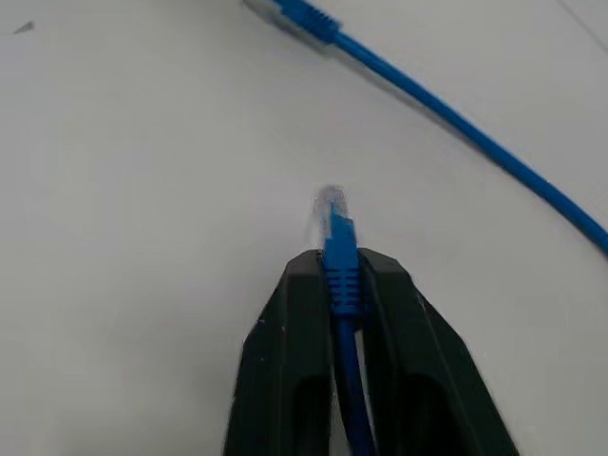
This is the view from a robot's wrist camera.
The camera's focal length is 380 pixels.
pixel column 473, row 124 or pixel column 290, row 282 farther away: pixel column 473, row 124
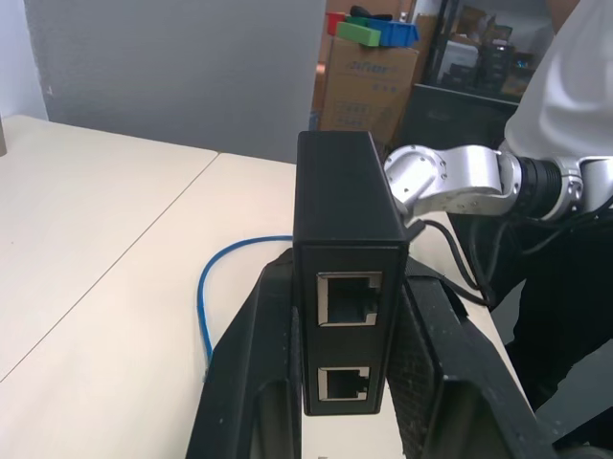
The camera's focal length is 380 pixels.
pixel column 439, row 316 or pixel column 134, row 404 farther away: pixel column 134, row 404
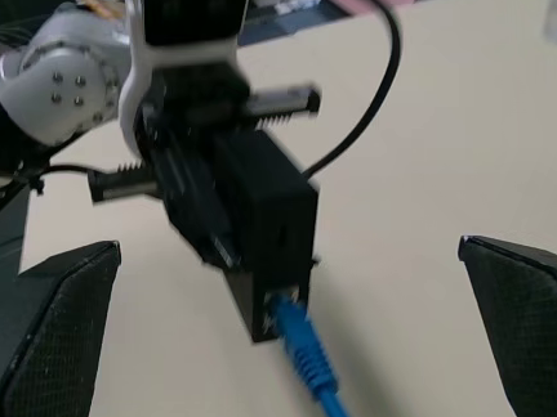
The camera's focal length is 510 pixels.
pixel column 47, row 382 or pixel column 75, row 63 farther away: pixel column 75, row 63
